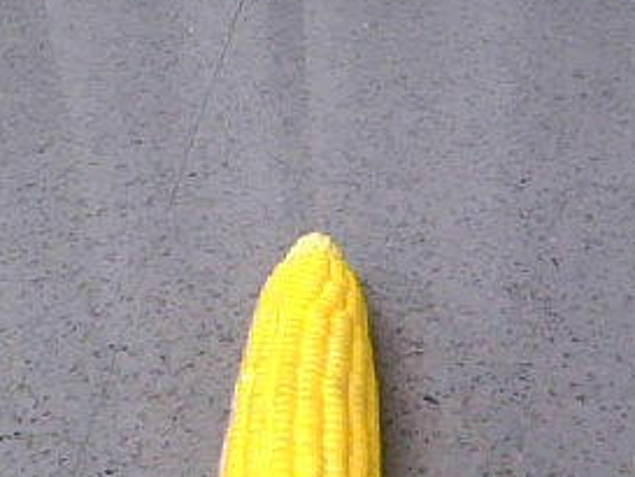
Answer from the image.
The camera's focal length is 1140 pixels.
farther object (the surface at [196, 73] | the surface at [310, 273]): The surface at [196, 73].
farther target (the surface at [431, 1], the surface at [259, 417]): The surface at [431, 1].
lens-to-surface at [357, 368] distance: 389 mm.
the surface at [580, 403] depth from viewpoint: 425 mm.
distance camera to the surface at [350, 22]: 690 mm.
